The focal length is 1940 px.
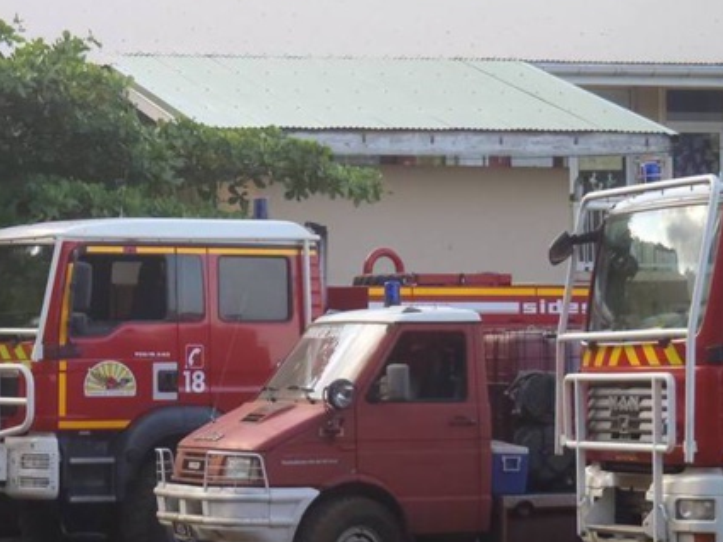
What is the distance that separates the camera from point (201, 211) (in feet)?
63.6

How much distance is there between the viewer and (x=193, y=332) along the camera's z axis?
52.9ft

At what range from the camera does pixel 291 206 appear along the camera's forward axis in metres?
24.0

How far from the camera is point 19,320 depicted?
1600 centimetres

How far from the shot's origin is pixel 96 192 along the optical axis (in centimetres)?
1857

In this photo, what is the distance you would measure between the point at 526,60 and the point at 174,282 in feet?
38.5

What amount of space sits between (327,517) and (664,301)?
3192mm

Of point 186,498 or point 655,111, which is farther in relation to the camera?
point 655,111

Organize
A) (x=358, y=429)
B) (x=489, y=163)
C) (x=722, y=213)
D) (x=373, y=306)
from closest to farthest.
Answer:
(x=722, y=213) < (x=358, y=429) < (x=373, y=306) < (x=489, y=163)

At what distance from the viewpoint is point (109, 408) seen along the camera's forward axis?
15.8 meters

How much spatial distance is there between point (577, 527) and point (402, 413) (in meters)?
1.71

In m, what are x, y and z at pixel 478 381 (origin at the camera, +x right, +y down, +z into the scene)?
(0.88, 0.83, 14.55)

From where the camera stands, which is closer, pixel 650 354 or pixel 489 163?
pixel 650 354

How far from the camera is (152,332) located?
52.4ft

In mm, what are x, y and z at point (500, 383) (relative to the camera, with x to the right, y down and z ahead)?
(1125, 906, 15638)

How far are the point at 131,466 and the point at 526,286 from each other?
4059mm

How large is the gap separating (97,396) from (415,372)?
9.36 feet

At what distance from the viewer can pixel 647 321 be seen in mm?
12212

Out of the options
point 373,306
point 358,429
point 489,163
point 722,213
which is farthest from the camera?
point 489,163

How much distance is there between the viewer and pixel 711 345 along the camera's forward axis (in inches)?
450

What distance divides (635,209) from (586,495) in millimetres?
1875

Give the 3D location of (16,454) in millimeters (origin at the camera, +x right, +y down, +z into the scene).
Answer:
(-2789, 1484, 15593)

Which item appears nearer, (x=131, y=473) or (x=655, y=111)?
(x=131, y=473)
